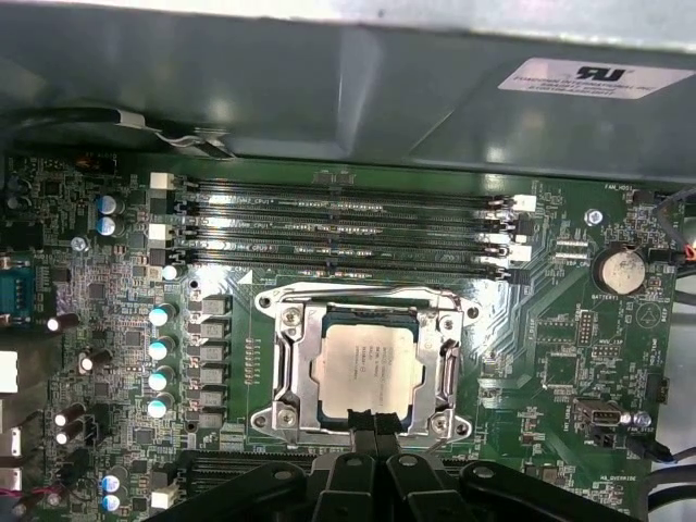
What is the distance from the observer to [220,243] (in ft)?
0.626

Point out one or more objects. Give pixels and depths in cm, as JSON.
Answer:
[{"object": "cpu", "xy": [367, 367], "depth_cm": 19.1}, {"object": "metal-framed socket", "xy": [285, 375], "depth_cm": 19.4}, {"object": "green motherboard", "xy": [566, 338], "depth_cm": 20.2}]

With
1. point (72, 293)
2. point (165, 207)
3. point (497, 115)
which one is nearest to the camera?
point (497, 115)

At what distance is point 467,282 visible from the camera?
197 mm

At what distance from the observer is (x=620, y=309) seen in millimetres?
202

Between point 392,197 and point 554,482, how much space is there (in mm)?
161

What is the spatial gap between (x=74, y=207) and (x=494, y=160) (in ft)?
0.593

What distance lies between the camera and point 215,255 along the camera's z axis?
19.1 cm

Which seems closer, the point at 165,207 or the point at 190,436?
the point at 165,207

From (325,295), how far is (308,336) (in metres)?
0.020

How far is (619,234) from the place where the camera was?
199 millimetres

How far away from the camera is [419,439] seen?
20.0 centimetres

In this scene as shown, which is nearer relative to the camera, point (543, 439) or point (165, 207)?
point (165, 207)

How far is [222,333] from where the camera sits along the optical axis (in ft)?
0.621

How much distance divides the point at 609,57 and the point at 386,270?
131mm

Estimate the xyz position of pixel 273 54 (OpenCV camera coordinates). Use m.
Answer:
(-0.015, -0.042, 0.085)

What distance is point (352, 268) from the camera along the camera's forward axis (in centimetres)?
19.4

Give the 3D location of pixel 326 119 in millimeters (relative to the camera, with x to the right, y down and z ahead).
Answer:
(-6, -44, 130)
